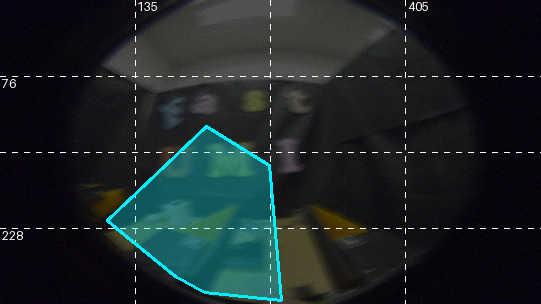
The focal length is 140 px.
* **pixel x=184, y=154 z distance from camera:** 97.6 cm
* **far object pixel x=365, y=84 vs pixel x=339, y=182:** Pixel x=339, y=182
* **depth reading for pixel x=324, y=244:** 7.8 cm
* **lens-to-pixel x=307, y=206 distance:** 98.8 cm
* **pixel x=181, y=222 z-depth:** 62.0 cm
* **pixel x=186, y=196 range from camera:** 92.8 cm
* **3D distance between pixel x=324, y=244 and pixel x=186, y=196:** 118.3 cm
